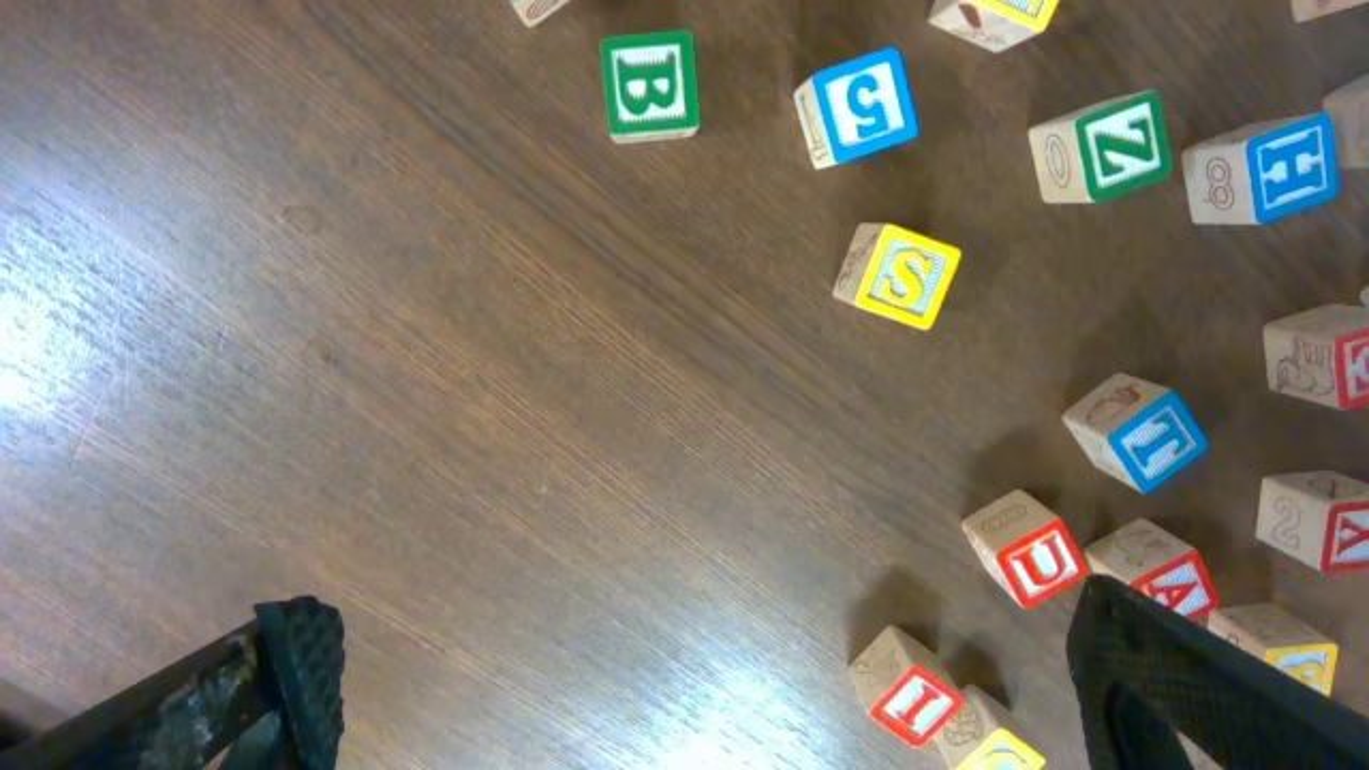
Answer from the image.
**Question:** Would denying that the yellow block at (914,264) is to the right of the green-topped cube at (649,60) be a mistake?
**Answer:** Yes.

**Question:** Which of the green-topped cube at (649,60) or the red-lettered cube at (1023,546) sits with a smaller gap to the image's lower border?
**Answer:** The red-lettered cube.

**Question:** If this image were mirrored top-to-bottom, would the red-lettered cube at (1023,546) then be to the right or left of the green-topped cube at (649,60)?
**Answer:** Right.

